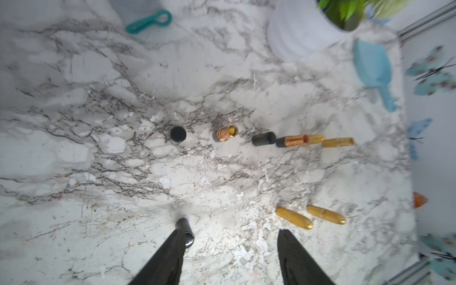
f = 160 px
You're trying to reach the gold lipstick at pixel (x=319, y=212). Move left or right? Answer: right
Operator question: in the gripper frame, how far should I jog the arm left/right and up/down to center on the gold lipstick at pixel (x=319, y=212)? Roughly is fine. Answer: 17 centimeters right, 16 centimeters down
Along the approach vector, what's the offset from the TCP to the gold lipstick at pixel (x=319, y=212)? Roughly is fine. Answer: 16 centimeters
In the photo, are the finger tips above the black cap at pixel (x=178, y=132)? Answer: no
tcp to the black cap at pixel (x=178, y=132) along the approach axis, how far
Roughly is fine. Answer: 12 centimeters
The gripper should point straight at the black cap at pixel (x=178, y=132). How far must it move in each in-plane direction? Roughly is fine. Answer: 6 centimeters left and 1 centimeter up
